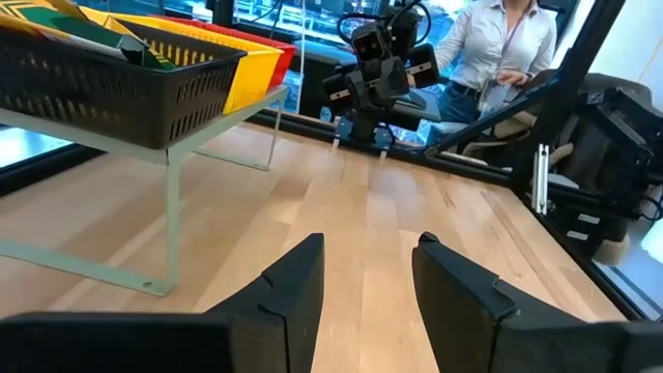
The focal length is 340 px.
The depth gap between the spot at pixel (271, 292) and the farther spot at pixel (403, 173) is sixty-one centimetres.
From where the picture was taken, the spot at pixel (186, 260) is about thirty-four centimetres away.
The distance between the lens and the spot at pixel (353, 263) is thirty-nine centimetres.
The range from the camera to the spot at pixel (405, 275) is forty centimetres.
The spot at pixel (151, 179) is at a depth of forty-six centimetres.
Relative to the camera, the spot at pixel (275, 314) sits at a depth of six centimetres.
A straight line from the spot at pixel (275, 314) to the spot at pixel (151, 179) would be forty-seven centimetres long.
